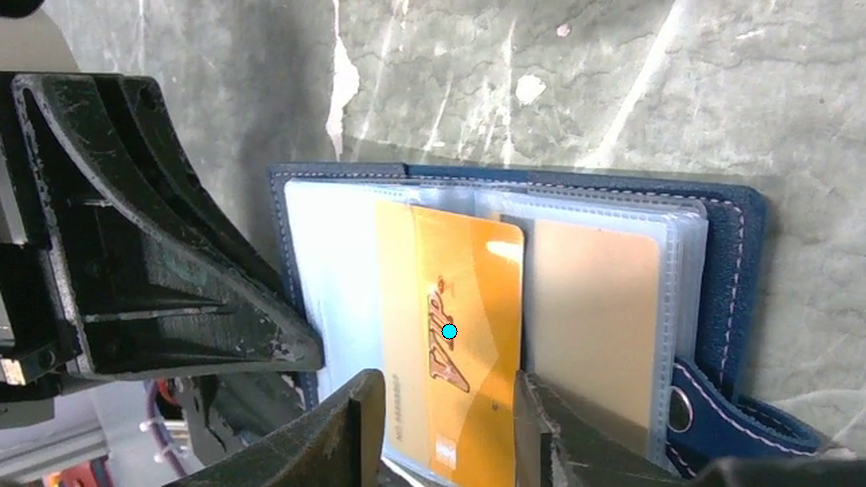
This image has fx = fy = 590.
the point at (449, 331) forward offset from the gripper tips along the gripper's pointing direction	2.0 cm
